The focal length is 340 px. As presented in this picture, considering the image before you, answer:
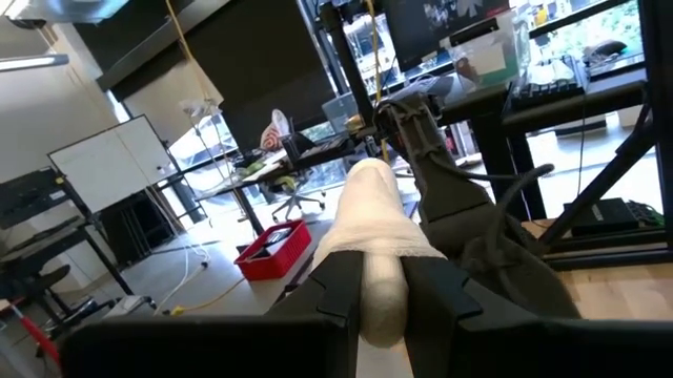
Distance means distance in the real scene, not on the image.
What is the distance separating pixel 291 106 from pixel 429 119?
3.36 meters

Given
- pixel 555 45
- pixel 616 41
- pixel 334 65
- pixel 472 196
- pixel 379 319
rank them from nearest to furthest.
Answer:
1. pixel 379 319
2. pixel 472 196
3. pixel 616 41
4. pixel 555 45
5. pixel 334 65

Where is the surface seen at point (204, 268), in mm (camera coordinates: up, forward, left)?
(-776, 3455, 1378)

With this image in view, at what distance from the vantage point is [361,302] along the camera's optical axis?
8.3 cm

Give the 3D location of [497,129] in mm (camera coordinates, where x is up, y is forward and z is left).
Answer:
(167, 900, -421)

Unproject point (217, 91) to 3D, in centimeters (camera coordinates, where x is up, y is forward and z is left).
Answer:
(113.6, 382.3, 138.3)

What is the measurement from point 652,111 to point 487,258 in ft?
1.42

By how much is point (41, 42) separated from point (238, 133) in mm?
2377

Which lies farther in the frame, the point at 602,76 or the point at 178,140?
the point at 178,140

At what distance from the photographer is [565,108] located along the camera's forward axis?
79.7 centimetres

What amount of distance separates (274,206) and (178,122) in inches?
63.21

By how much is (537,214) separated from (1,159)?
482.0 centimetres

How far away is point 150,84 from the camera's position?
4.08 metres

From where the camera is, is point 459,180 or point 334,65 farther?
point 334,65

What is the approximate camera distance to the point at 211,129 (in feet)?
13.13

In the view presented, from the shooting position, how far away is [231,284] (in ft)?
9.37

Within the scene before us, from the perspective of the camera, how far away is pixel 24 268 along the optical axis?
2.66 m

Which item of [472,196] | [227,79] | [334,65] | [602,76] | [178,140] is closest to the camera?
[472,196]

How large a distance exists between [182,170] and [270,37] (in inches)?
83.04

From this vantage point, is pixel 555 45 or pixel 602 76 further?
pixel 555 45

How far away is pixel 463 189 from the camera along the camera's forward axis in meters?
0.32

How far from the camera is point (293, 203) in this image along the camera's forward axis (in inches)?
149.78

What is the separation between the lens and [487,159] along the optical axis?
944mm
